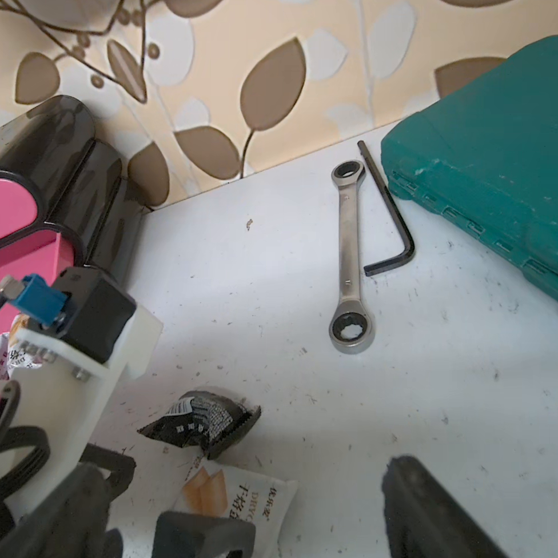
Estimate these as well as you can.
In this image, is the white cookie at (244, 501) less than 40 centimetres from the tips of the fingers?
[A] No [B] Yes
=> B
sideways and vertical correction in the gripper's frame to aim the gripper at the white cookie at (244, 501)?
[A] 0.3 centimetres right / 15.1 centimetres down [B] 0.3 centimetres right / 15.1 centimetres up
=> A
